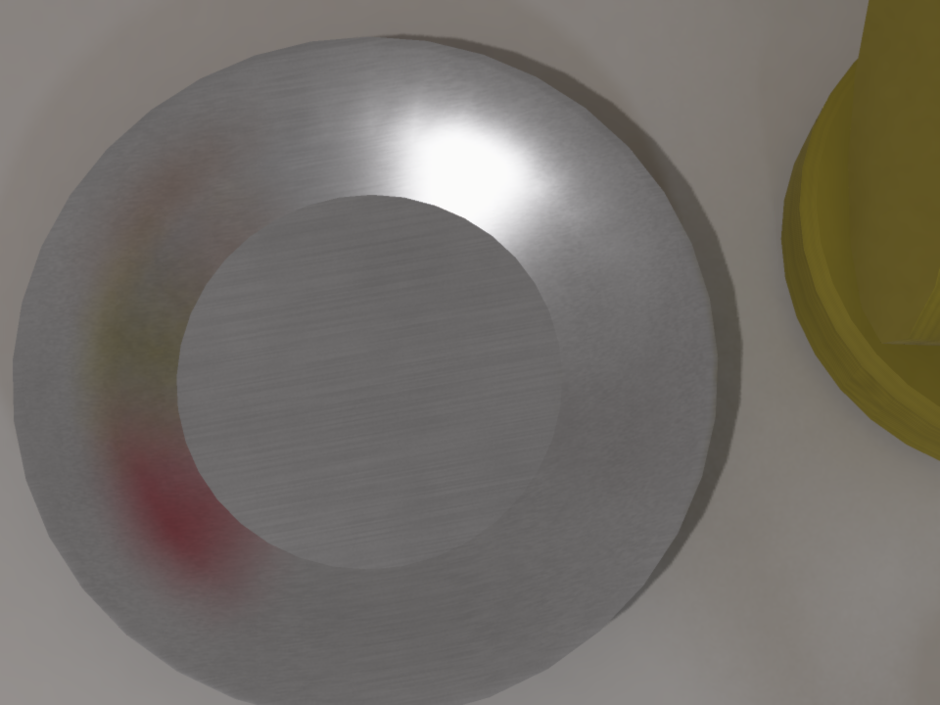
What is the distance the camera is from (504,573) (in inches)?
17.70

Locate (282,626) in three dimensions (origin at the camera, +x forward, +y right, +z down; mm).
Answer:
(442, -52, 76)

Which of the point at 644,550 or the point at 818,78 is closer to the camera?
the point at 644,550

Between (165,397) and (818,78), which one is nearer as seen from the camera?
(165,397)

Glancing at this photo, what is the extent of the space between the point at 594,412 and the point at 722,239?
0.070 meters

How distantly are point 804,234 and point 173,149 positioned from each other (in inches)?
7.33

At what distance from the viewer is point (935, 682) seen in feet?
1.483

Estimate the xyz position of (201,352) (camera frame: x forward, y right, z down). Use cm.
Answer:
(47.2, -8.0, 0.0)

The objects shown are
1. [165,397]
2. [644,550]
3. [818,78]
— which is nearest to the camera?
[644,550]

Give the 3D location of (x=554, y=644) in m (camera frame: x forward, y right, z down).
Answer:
(0.431, 0.023, 0.079)

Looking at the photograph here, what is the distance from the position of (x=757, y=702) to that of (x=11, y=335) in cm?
24.4

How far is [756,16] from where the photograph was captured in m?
0.505

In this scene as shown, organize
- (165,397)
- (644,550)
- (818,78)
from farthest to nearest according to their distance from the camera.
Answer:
(818,78)
(165,397)
(644,550)

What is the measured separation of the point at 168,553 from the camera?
447mm

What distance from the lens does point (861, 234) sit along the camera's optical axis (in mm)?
433

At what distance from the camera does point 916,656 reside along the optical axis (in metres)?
0.454

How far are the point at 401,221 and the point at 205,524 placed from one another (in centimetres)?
10.8

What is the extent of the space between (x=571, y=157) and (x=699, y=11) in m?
0.074

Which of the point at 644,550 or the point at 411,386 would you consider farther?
the point at 411,386

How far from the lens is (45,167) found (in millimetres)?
491

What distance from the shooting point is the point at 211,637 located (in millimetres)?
436

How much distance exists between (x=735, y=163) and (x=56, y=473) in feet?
0.733

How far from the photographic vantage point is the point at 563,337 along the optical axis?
1.551 ft
